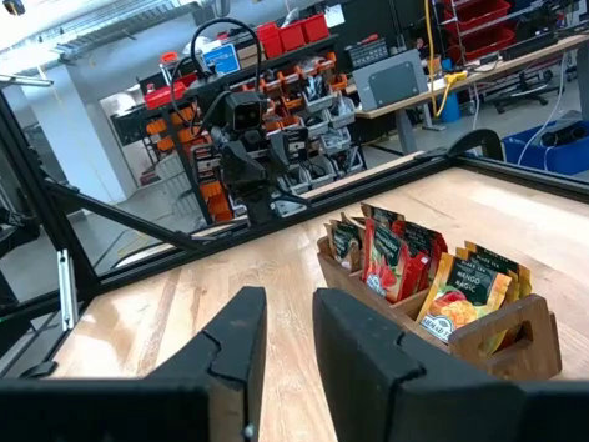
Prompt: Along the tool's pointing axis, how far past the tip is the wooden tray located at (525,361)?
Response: approximately 12.1 cm

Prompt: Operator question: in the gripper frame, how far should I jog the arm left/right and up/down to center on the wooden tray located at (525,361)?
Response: 17.2 cm right / 12.1 cm down

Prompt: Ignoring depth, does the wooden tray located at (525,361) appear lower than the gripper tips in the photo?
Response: yes

